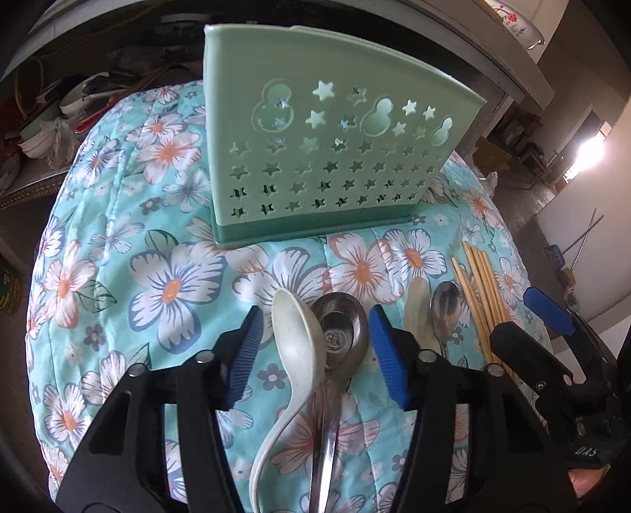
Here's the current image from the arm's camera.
| camera depth of the white spoon at pixel x=296, y=347 (inches) | 4.5 |
| camera depth of pixel x=401, y=353 (inches) | 3.1 |
| camera depth of the metal spoon at pixel x=341, y=339 (inches) | 5.7 |
| camera depth of the mint green utensil holder at pixel x=316, y=158 (inches) | 5.3 |
| camera depth of pixel x=292, y=174 (inches) | 5.5 |
| camera depth of pixel x=187, y=273 (inches) | 5.7 |
